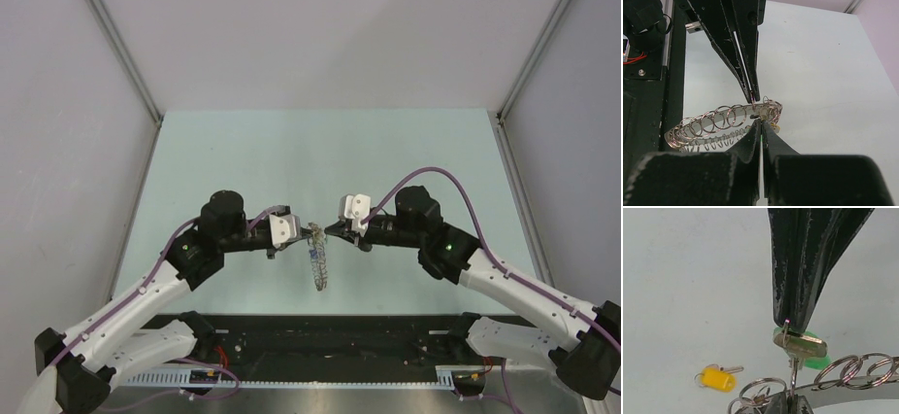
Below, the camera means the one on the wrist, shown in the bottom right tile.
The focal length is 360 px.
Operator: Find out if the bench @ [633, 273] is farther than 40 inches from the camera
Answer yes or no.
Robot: no
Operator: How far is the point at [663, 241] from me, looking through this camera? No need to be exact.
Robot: The point at [663, 241] sits about 62 centimeters away.
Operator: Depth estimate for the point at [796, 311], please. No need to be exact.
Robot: 15 centimeters.
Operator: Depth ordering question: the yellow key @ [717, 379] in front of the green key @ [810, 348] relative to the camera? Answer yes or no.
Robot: no
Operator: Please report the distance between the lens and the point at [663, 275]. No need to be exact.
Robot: 58 centimeters or so.
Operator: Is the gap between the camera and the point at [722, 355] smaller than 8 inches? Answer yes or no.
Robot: no
